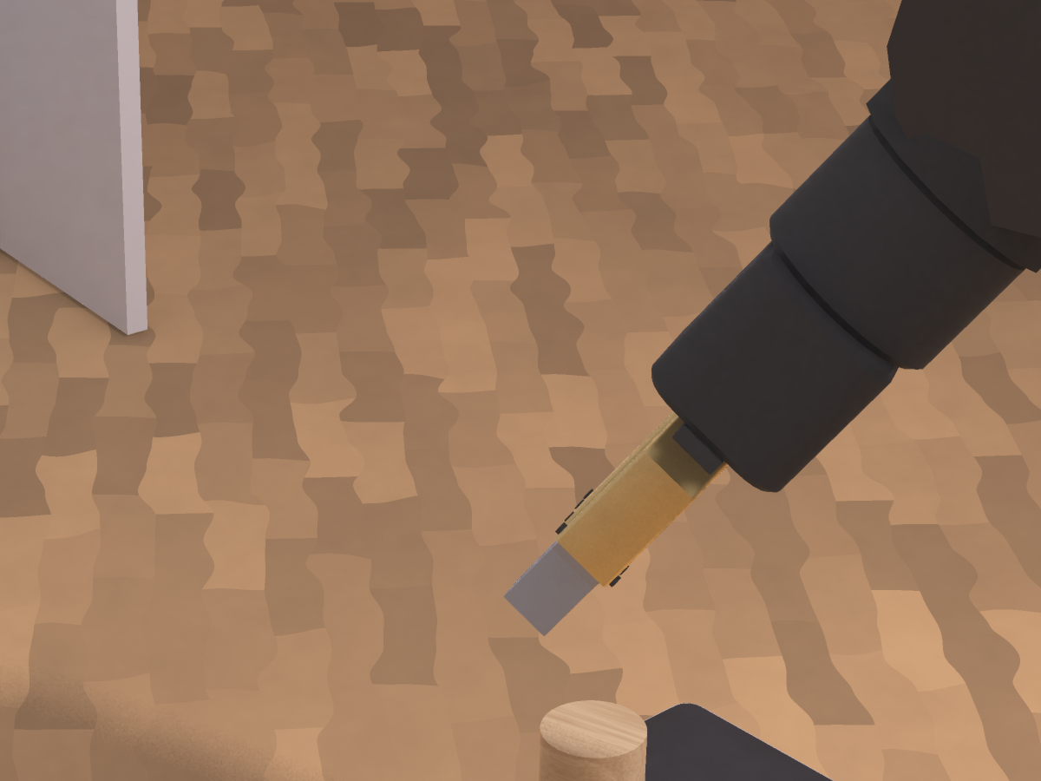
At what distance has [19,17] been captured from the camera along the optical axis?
1883mm

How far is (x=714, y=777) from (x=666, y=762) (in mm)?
25

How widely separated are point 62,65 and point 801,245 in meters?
0.93

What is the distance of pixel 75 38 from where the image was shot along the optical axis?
183.3 cm

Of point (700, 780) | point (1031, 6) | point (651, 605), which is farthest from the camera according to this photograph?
point (651, 605)

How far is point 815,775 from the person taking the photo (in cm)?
145.1

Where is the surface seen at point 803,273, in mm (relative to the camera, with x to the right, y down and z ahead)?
(91, -38, 1006)

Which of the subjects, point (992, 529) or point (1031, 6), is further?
point (992, 529)

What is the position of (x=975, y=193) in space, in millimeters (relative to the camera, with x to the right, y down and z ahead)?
(143, -62, 982)

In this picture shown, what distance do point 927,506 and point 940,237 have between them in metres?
0.73

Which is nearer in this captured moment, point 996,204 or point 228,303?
point 996,204

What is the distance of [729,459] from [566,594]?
0.09 metres

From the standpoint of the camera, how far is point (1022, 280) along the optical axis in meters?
1.99

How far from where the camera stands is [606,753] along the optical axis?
133.7 cm

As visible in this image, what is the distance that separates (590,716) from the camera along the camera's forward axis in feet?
4.47

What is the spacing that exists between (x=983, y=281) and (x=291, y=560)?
70.1 centimetres

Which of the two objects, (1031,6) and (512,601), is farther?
(512,601)

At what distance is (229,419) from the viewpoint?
1783 mm

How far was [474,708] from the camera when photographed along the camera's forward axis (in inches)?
59.52

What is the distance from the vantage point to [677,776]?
1.45 metres

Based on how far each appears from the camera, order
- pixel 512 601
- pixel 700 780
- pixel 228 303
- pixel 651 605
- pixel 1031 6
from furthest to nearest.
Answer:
pixel 228 303 → pixel 651 605 → pixel 700 780 → pixel 512 601 → pixel 1031 6

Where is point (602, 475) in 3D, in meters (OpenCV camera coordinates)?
(0.045, 0.047, 1.732)

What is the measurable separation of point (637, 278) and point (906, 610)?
1.408 ft
